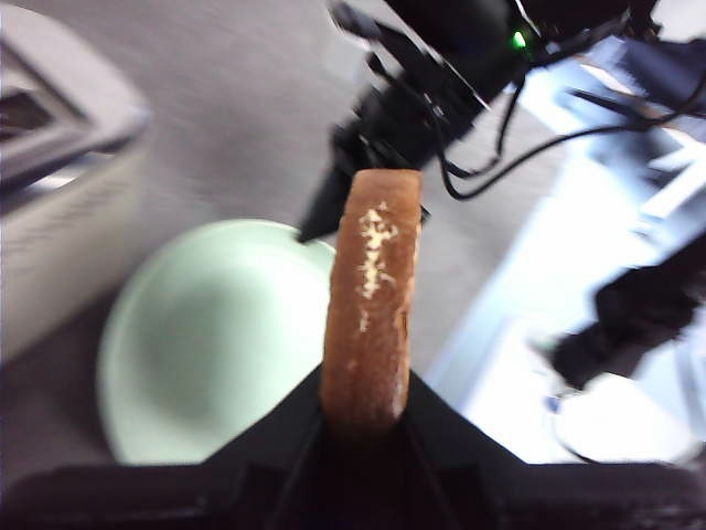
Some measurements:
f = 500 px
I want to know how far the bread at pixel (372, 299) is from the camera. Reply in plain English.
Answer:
Close to 9.0 centimetres.
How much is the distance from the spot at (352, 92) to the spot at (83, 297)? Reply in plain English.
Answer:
47.9 centimetres
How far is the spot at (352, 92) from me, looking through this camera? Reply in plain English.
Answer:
Around 72.7 centimetres.
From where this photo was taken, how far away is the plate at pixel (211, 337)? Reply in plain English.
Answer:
41.6 centimetres from the camera.
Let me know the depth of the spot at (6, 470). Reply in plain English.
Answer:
The spot at (6, 470) sits about 34.2 centimetres away.
